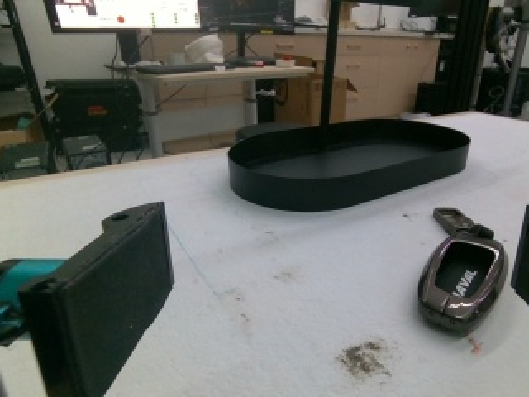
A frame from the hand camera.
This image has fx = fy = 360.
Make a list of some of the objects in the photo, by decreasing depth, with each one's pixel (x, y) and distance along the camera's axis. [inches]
wooden drawer cabinet: [386, 73], 114.1 in
black equipment case: [108, 110], 91.8 in
cardboard box: [298, 100], 90.6 in
cardboard box: [227, 138], 82.0 in
black oval tray: [344, 164], 16.6 in
black car key fob: [463, 278], 7.9 in

